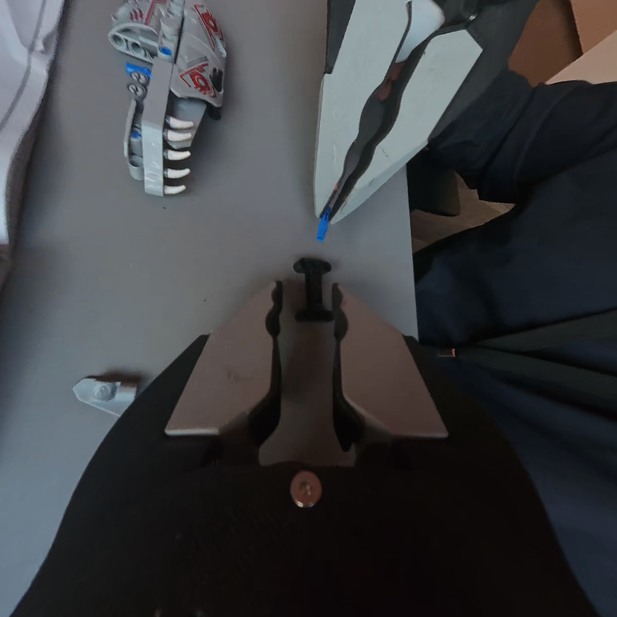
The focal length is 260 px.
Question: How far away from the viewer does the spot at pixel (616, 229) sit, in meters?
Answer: About 0.192 m

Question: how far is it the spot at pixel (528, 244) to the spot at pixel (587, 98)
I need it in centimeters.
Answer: About 17.3 cm

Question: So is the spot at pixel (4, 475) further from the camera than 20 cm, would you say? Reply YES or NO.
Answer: NO

